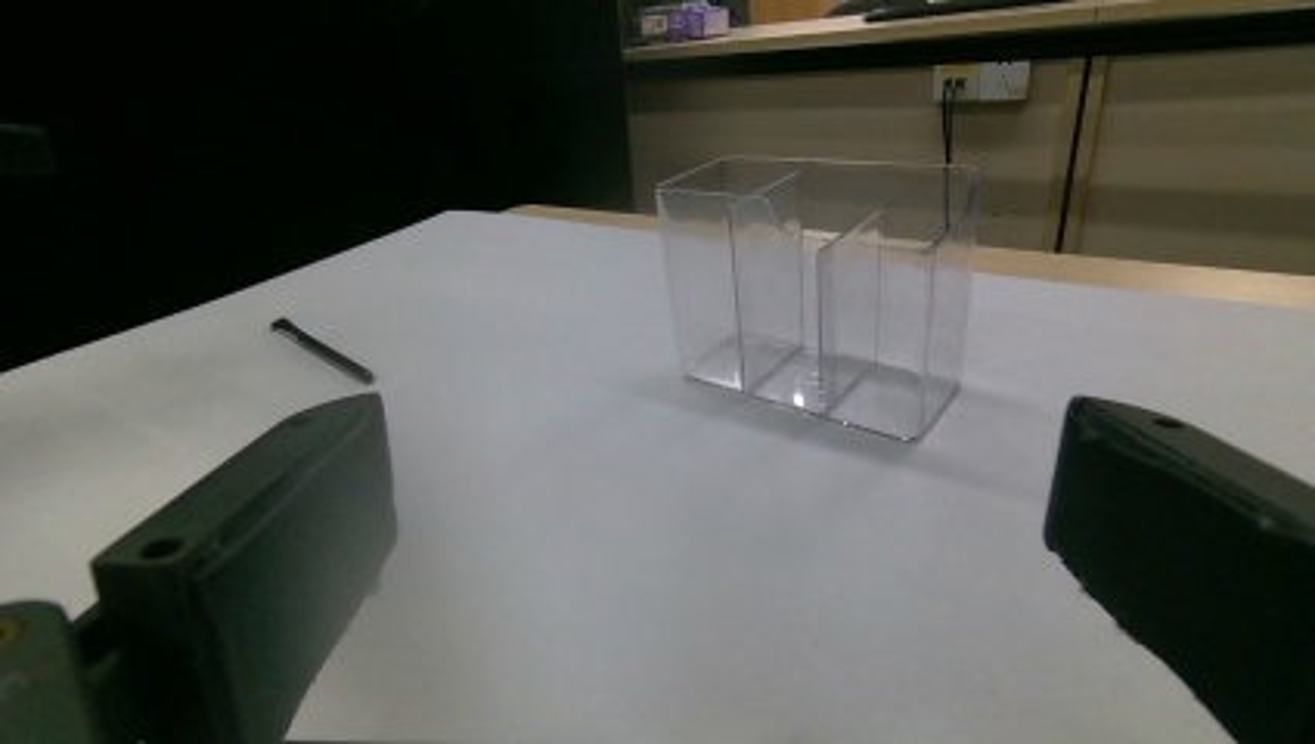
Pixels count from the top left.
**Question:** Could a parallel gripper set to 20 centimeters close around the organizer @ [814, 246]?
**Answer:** Yes.

